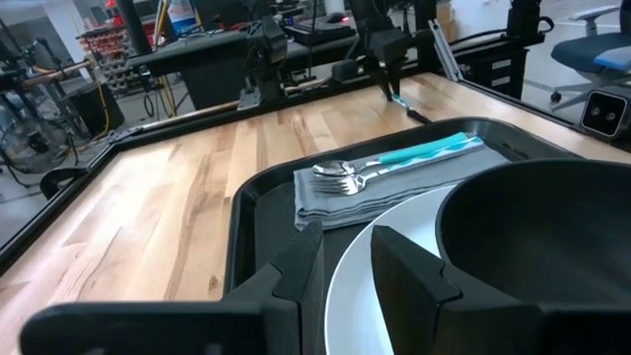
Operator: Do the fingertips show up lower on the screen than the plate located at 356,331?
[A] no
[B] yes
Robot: A
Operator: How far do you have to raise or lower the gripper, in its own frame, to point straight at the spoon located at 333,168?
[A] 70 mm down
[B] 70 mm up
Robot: A
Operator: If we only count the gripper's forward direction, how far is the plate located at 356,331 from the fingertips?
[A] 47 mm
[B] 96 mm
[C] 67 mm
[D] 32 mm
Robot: C
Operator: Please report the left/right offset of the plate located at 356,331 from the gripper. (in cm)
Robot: 1.5 cm right
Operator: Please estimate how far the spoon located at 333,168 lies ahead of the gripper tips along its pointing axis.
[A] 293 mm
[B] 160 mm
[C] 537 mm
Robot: A
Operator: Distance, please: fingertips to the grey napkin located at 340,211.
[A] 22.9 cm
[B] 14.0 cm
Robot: A
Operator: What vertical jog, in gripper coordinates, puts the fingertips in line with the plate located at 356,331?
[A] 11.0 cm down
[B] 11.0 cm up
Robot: A
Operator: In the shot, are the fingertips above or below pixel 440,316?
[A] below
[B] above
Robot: B
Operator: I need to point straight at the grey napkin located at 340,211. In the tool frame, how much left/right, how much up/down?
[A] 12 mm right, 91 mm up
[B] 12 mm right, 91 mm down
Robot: B
